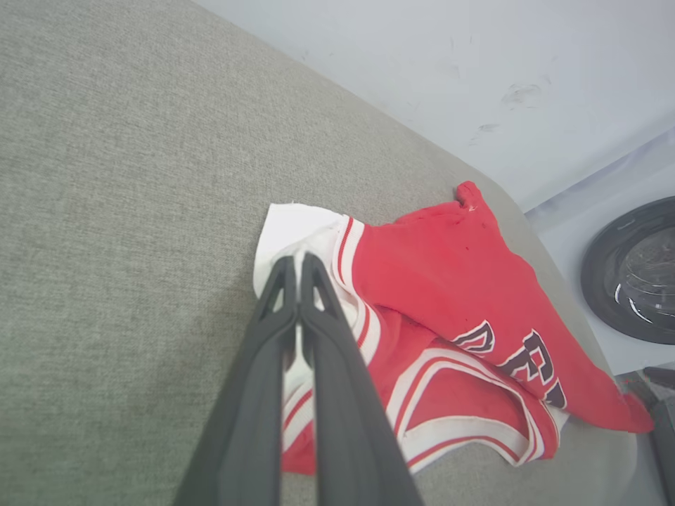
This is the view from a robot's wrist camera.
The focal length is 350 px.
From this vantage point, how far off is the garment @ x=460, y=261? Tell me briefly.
In camera coordinates, the garment @ x=460, y=261 has a depth of 0.324 m.
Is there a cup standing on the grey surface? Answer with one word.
No
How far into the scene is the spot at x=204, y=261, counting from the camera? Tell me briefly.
In this image, the depth of the spot at x=204, y=261 is roughly 0.164 m.
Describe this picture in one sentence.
A dark gripper reaches over a grey fabric-like surface where a crumpled red and white garment with black and white lettering lies, with a pale surface and a dark round object beyond it.
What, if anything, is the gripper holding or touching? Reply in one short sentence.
Its tips are at the white part of a red and white cloth, though it isn't clear whether they are gripping it.
